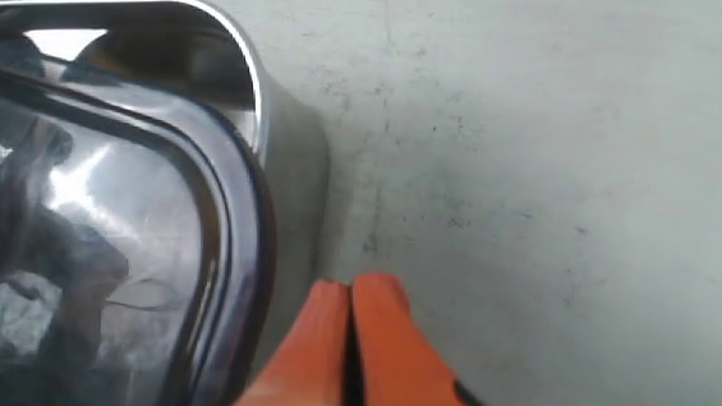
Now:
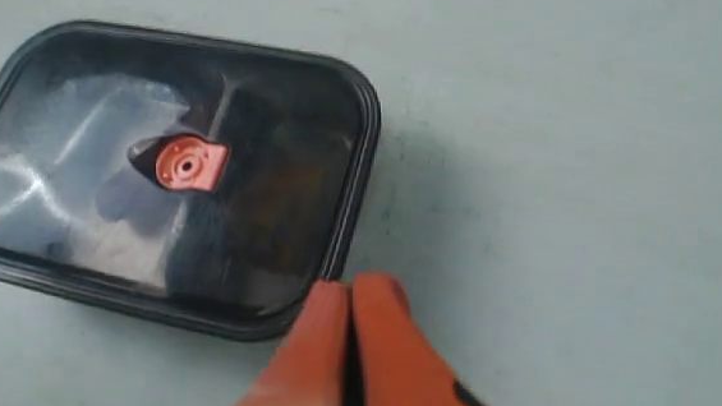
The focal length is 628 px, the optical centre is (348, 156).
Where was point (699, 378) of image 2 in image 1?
out of view
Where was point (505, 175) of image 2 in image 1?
[595, 125]
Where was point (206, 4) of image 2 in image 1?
out of view
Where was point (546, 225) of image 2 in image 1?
[701, 220]
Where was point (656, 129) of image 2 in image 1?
out of view
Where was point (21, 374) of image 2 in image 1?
out of view
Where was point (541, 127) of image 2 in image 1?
[659, 4]
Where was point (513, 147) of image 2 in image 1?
[604, 62]
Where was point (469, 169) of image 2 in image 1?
[520, 125]
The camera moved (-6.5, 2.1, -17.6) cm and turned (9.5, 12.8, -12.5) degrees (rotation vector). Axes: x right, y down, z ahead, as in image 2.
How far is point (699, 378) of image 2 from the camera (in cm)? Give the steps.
Match in image 1: out of view, so can't triangulate
Depth ≈ 30.6 cm
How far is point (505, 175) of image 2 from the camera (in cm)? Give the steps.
Match in image 1: (595, 125)
Lens distortion: small
With the camera's turn undone = (595, 125) rotated by (-9.5, -12.8, 12.5) degrees = (436, 265)
Disparity in y = 265 − 175 = 90 px
Pixels from centre = 265 − 156 = 109 px
Depth = (focal length × move down − pixels from centre × move ahead) ÷ disparity = (628 × 2.1 − 109 × (-17.6)) ÷ 90 = (1318.8 − (-1918.4)) ÷ 90 = 3237.2 ÷ 90 = 36.0 cm
